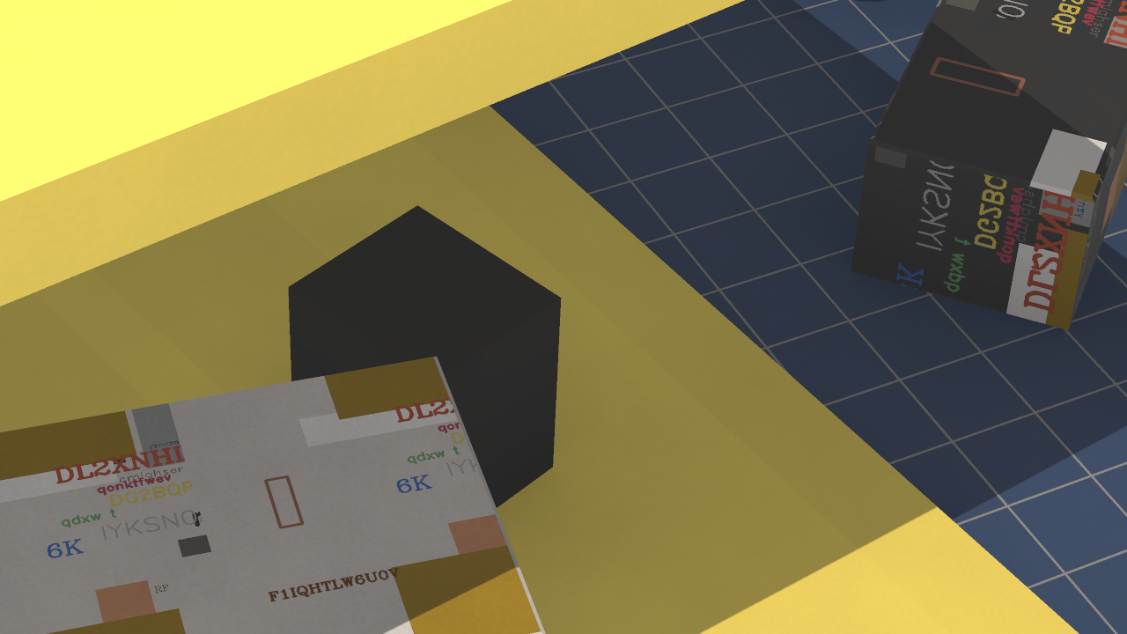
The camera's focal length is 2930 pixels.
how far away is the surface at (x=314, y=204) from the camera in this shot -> 63.4 cm
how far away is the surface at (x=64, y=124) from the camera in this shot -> 29.0 cm
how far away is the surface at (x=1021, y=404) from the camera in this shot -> 61.4 cm
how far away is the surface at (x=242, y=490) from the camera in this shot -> 46.0 cm
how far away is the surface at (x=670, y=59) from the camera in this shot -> 69.9 cm
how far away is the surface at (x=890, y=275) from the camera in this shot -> 63.9 cm
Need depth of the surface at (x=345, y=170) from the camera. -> 64.3 cm
